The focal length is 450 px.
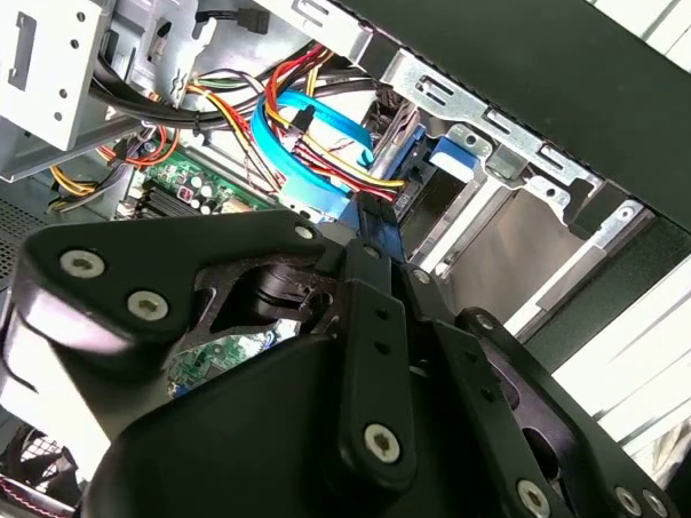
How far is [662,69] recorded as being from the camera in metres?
0.130

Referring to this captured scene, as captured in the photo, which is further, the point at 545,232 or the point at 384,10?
the point at 545,232

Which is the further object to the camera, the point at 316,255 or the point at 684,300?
the point at 684,300

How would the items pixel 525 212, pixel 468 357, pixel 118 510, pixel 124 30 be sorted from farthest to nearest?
pixel 124 30
pixel 525 212
pixel 468 357
pixel 118 510

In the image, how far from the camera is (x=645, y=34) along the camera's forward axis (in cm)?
27.4

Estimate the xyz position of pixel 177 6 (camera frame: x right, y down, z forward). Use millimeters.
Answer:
(-92, -139, 244)

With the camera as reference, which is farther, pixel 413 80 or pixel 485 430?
pixel 413 80

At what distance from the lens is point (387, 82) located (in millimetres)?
148

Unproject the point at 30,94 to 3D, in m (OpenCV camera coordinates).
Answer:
(-0.122, -0.064, 0.172)

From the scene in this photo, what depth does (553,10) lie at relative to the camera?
12.7 centimetres

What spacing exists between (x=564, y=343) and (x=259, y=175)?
23.8 cm

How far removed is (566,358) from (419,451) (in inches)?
5.04

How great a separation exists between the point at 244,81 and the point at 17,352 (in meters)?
0.260

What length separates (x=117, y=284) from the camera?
0.071 metres

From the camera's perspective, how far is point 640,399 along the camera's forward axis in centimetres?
39.7

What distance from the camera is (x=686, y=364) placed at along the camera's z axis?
1.226ft

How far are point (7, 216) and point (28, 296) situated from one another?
32.9cm

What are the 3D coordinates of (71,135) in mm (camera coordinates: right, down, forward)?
(-110, -50, 178)

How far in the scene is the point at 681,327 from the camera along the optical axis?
360mm

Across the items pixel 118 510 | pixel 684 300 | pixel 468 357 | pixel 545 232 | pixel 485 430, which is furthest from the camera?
pixel 684 300

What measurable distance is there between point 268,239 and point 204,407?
0.047 m

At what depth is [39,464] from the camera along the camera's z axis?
1.103 ft

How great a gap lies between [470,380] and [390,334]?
0.058ft
